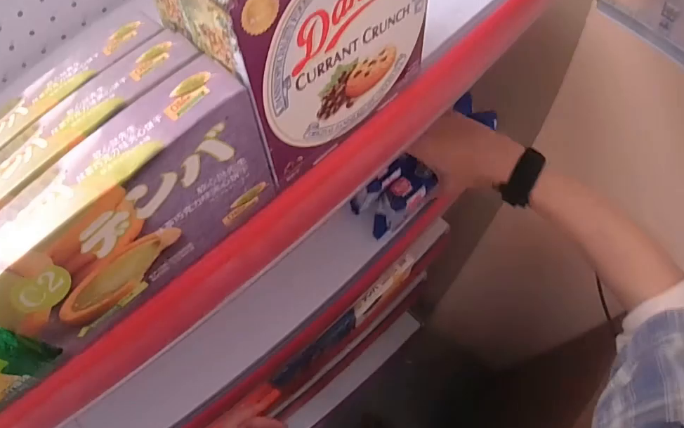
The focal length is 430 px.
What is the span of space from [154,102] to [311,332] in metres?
0.430

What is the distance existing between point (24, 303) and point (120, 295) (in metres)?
0.054

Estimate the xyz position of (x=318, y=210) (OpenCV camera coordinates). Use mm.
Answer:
(-15, -2, 266)

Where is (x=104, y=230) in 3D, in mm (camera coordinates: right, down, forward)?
(-92, 8, 152)

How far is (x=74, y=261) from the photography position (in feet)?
0.487

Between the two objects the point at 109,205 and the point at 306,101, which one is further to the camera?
the point at 306,101

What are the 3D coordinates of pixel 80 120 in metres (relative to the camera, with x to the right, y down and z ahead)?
(-0.106, -0.037, 0.151)

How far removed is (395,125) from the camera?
277 millimetres

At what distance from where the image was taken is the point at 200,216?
0.647ft

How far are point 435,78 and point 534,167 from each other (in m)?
0.190

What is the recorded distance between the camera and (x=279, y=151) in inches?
8.35

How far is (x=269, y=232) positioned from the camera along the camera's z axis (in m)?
0.247

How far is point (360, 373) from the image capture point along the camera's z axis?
4.825 ft

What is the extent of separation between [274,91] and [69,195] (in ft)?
0.310

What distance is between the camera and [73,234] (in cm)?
13.8

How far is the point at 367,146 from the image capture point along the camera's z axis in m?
0.269

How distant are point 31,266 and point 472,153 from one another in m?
0.418

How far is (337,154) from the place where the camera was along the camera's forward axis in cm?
25.5

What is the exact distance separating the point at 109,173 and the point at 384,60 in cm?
15.7
